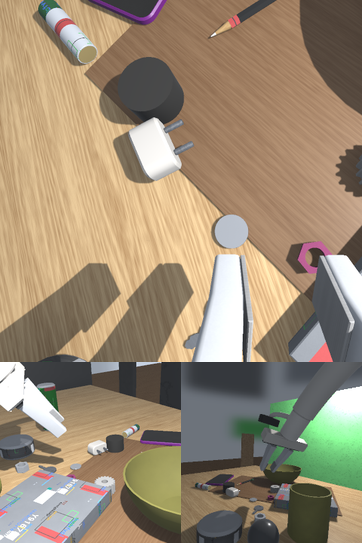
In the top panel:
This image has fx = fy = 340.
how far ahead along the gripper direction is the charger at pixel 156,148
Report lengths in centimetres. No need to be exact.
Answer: 12 centimetres forward.
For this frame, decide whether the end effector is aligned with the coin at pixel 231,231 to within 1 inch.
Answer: no
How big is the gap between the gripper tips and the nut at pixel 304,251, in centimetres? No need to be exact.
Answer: approx 10 centimetres
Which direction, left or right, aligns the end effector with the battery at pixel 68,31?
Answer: My answer: left.
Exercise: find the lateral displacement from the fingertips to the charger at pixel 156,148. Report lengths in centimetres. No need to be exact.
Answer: Looks like 6 centimetres to the left.
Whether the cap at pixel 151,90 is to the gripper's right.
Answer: no
